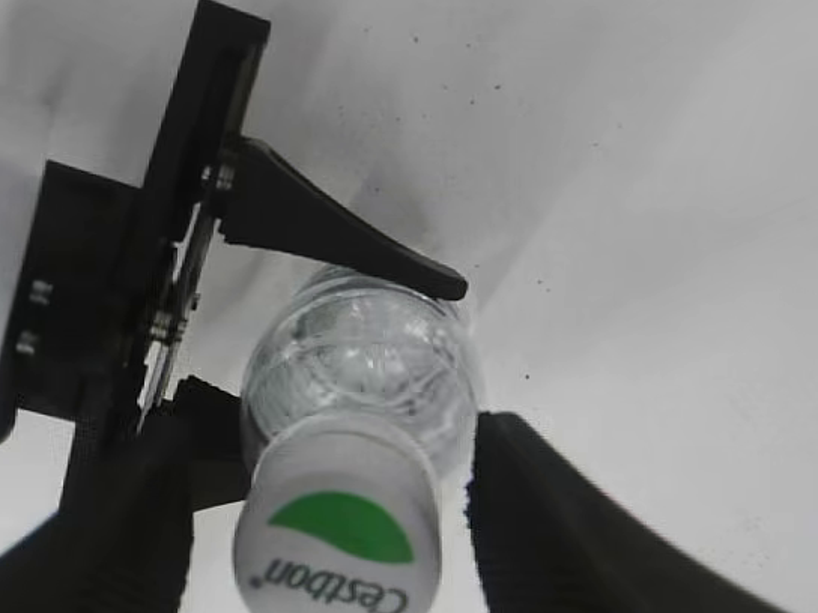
How far are the tips of the gripper jaws from the cap at (333, 541)? No need to be exact. Say it as you would aloud. Answer: eighteen millimetres
